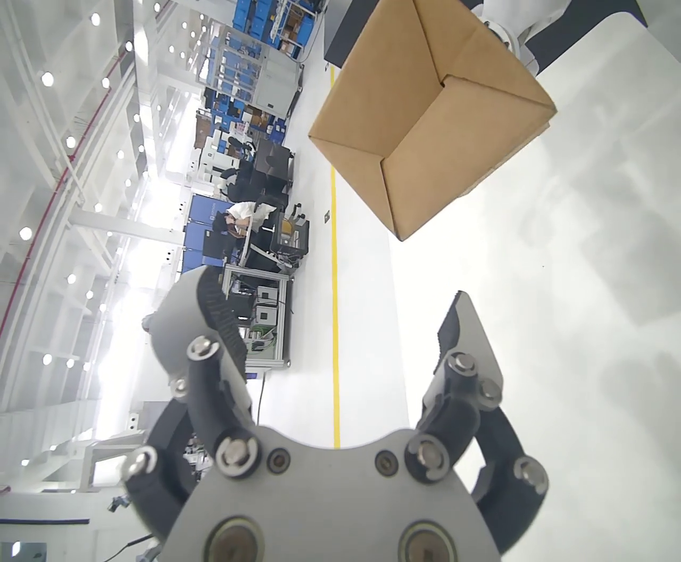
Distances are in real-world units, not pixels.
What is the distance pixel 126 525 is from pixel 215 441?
636.8 centimetres

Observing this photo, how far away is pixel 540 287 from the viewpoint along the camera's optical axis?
1.272 ft

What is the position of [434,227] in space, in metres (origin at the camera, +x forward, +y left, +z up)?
(0.601, -0.243, 0.135)

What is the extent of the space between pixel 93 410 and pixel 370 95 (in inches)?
287.24

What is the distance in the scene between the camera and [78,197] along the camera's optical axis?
4633mm

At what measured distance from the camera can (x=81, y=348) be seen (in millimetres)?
4988

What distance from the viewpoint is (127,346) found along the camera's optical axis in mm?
5400

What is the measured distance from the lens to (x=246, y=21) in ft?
15.468

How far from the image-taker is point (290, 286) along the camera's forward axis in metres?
3.627

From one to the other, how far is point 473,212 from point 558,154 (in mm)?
163

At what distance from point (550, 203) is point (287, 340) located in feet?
10.614

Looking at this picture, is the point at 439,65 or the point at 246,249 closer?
the point at 439,65

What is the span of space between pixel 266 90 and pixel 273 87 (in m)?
0.149

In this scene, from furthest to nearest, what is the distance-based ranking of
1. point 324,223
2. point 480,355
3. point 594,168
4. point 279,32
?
point 279,32 > point 324,223 > point 594,168 > point 480,355

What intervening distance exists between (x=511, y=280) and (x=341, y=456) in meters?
0.486

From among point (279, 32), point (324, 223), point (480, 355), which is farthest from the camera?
point (279, 32)

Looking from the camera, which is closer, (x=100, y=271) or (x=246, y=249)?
(x=246, y=249)

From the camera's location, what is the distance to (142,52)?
490.6 cm

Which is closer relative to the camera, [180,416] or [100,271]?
[180,416]

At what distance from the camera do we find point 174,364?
0.079 metres

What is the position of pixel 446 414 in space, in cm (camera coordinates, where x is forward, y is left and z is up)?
(7.0, -3.2, -3.7)

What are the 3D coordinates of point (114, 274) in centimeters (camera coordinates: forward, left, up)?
(545.5, 484.8, 21.4)

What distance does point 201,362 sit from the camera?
7.7 cm
